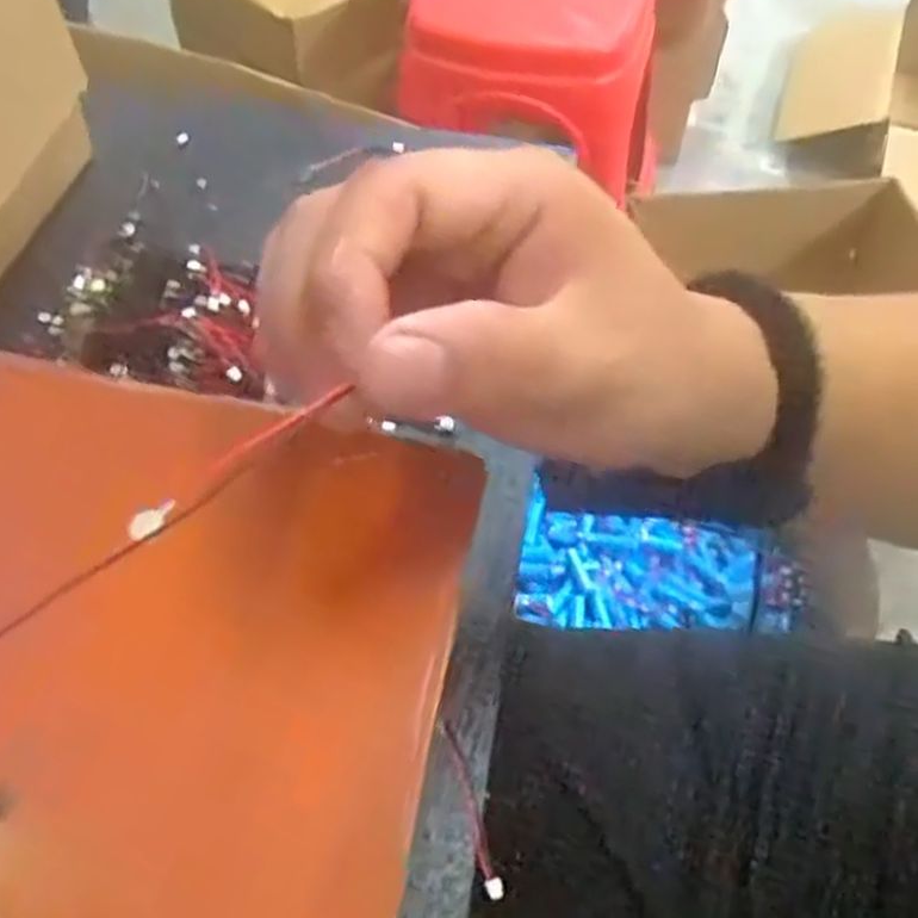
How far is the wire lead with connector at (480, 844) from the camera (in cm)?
30.8
